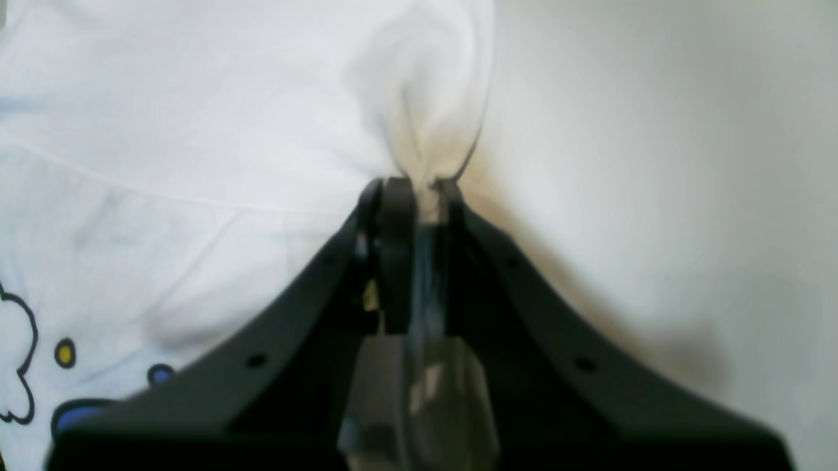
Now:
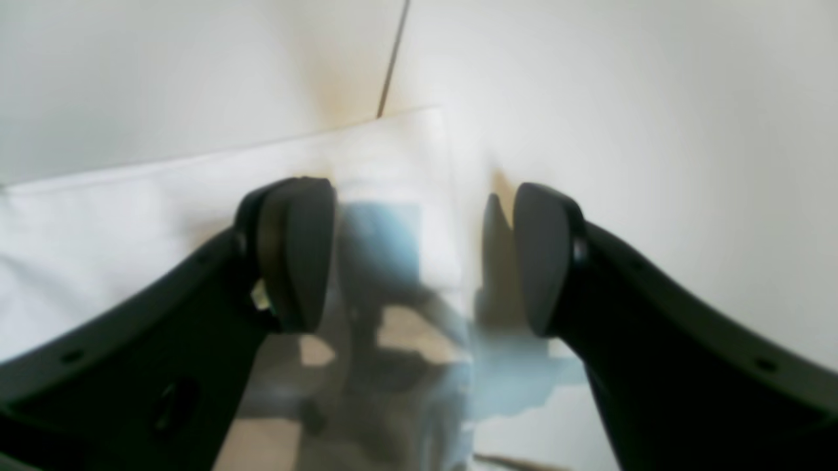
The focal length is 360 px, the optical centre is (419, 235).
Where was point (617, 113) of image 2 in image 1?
[677, 21]
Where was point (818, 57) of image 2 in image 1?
out of view
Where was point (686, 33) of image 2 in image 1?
out of view
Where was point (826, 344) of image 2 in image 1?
out of view
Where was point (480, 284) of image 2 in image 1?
hidden
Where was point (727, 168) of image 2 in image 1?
out of view
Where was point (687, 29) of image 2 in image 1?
out of view
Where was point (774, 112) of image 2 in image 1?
out of view
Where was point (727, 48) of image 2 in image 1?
out of view
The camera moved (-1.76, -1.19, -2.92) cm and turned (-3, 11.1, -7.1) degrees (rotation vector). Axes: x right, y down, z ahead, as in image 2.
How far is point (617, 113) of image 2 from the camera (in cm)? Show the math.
In image 1: (677, 21)
Lens distortion: small
With the camera's turn undone = (677, 21) rotated by (3, -11.1, 7.1) degrees = (611, 48)
Parallax in y = 48 − 113 = -65 px
Pixels from centre = 48 − 235 = -187 px
Depth = (focal length × move down − pixels from centre × move ahead) ÷ parallax = (360 × (-1.19) − (-187) × (-2.92)) ÷ (-65) = (-428.4 − 546.04) ÷ (-65) = -974.44 ÷ (-65) = 15.0 cm
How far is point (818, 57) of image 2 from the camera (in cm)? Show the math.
In image 1: out of view, so can't triangulate
Depth by eye ≈ 15.5 cm
